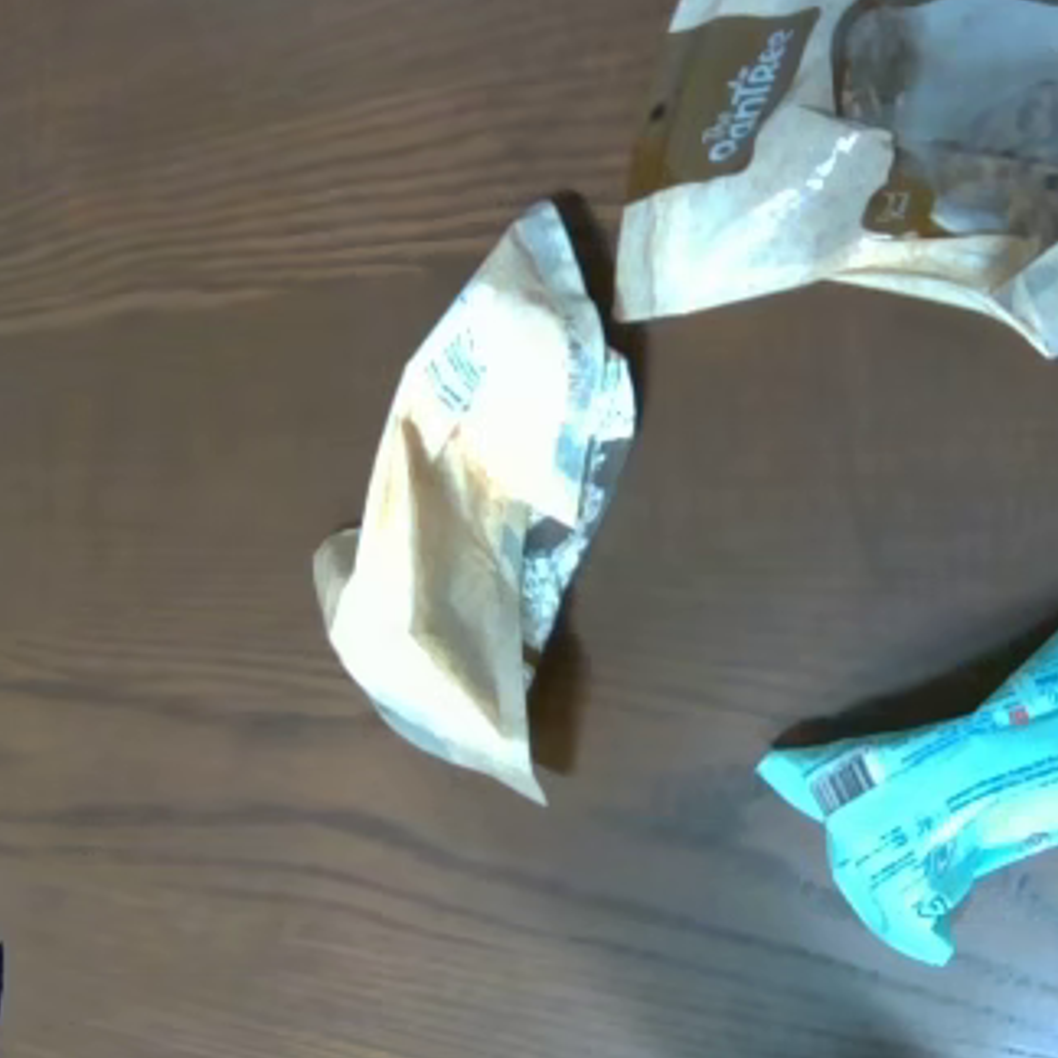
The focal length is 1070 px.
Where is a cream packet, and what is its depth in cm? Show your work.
Pixel: (484, 501)
Edges: (414, 741), (545, 202)
Apparent size = √((545 - 414)² + (741 - 202)²) = 555 px
True size ≈ 20.7 cm
Distance = focal length × true size / apparent size = 1070 × 20.7 / 555 = 39.9 cm
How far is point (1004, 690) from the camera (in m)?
0.31
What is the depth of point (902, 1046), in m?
0.35
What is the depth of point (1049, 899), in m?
0.34
